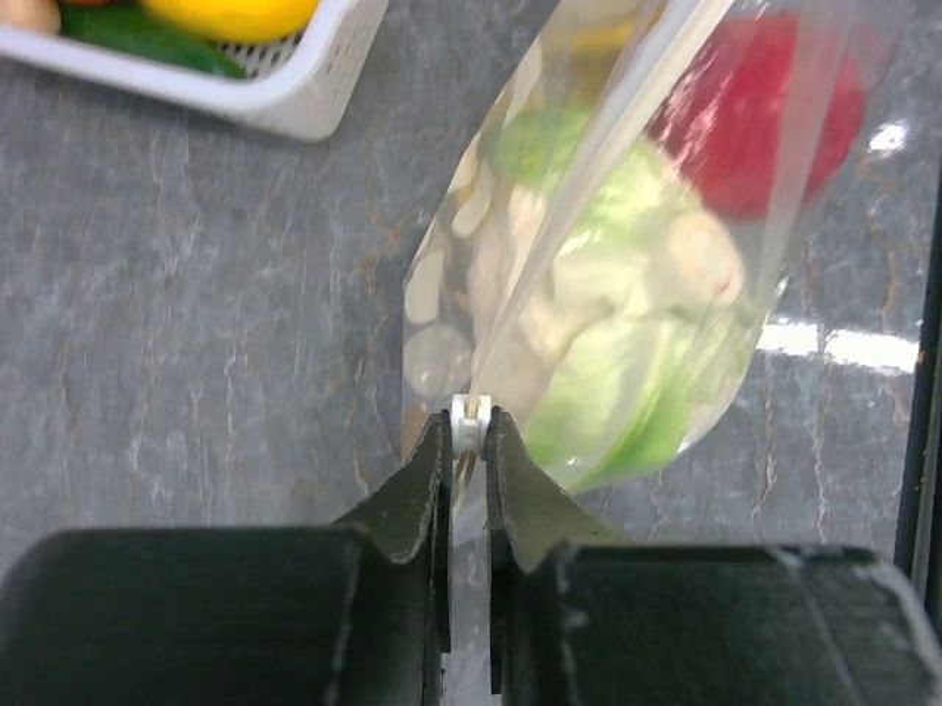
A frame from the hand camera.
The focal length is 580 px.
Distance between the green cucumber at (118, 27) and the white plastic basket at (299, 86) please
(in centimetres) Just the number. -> 18.1
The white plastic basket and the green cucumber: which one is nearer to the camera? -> white plastic basket
